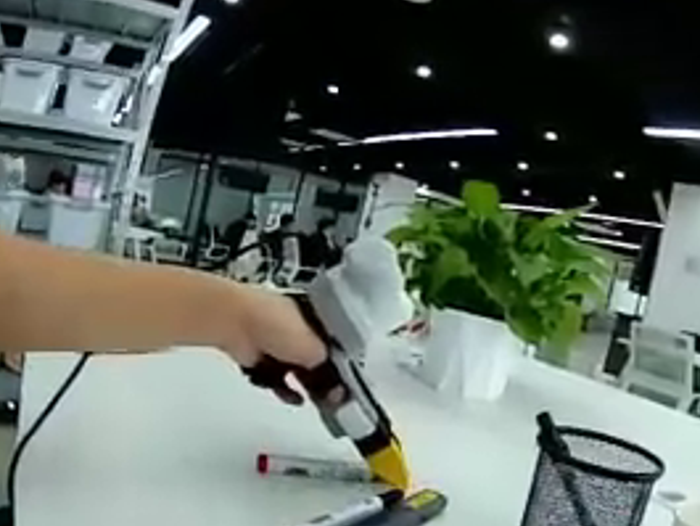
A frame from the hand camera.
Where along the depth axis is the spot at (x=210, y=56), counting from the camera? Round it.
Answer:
Its depth is about 5.4 metres.
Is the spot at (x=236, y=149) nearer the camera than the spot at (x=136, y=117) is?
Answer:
No.
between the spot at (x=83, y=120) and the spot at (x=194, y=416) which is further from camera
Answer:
The spot at (x=83, y=120), it's more distant.
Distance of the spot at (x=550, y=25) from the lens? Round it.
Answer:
3.4 metres.
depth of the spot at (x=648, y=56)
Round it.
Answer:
Roughly 3.3 metres from the viewpoint.
